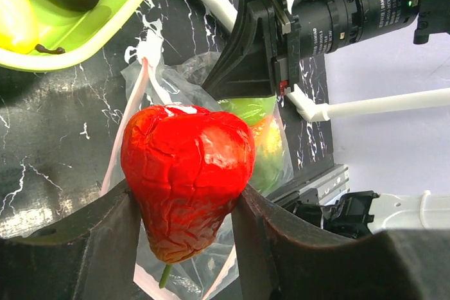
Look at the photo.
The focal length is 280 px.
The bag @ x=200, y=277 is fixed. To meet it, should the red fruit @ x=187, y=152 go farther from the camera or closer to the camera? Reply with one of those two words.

Farther

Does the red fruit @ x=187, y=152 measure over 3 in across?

No

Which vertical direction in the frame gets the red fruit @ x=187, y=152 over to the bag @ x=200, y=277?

Down

